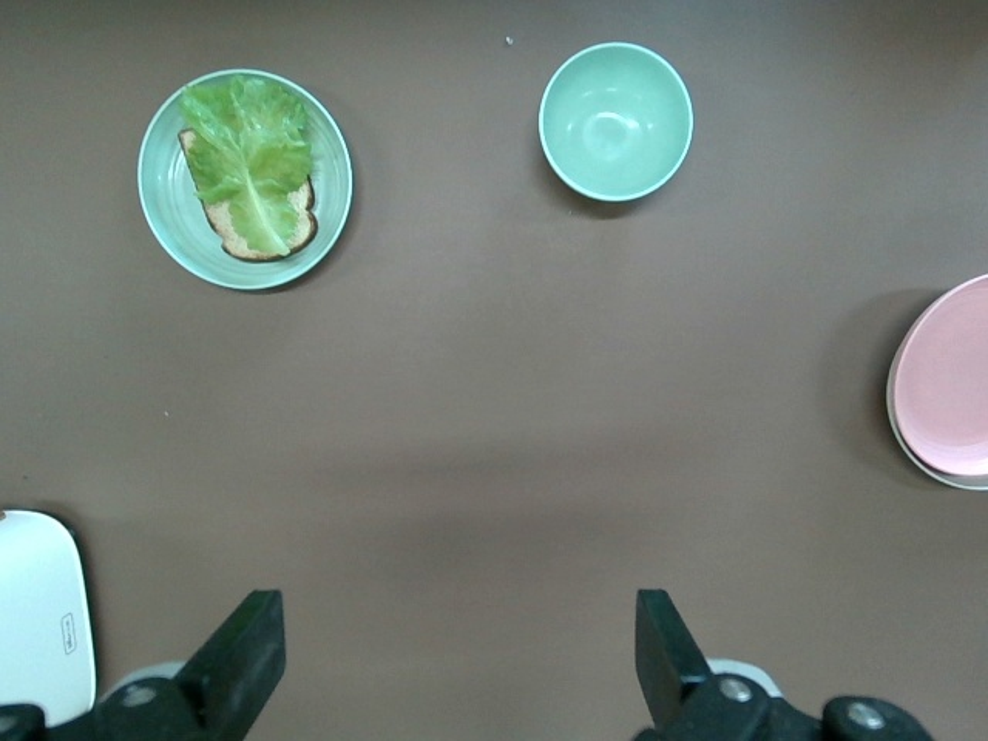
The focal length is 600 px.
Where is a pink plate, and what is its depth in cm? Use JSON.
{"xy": [950, 378], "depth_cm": 57.3}
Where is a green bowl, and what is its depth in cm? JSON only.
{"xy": [616, 122], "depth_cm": 55.9}
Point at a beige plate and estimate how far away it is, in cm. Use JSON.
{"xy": [899, 437], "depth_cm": 56.3}
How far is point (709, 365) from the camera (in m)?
0.591
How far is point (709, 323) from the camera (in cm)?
58.7
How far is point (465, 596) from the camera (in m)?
0.614
